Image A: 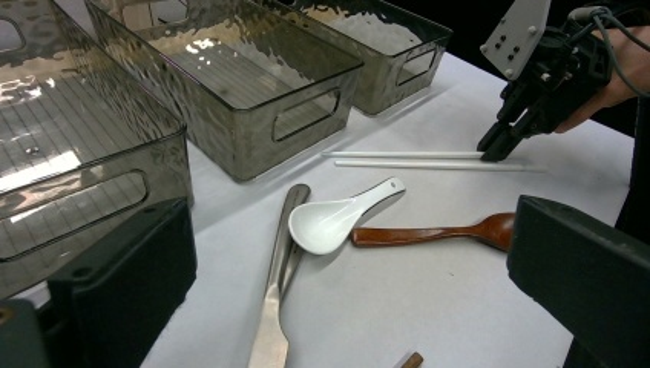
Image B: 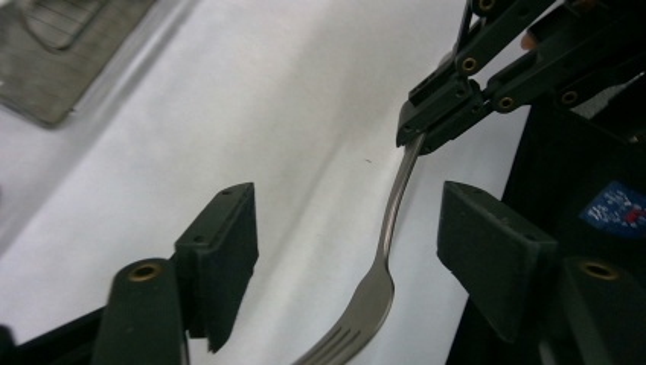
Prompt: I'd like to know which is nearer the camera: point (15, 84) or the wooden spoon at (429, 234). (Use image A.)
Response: the wooden spoon at (429, 234)

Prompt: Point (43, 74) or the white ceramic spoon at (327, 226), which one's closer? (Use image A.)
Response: the white ceramic spoon at (327, 226)

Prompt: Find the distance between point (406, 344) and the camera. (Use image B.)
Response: 0.183 meters

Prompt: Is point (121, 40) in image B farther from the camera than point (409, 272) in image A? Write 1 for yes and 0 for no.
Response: 0

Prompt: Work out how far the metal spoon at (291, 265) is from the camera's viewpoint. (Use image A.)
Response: 0.239 meters

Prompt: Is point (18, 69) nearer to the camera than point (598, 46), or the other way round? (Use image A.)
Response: point (598, 46)

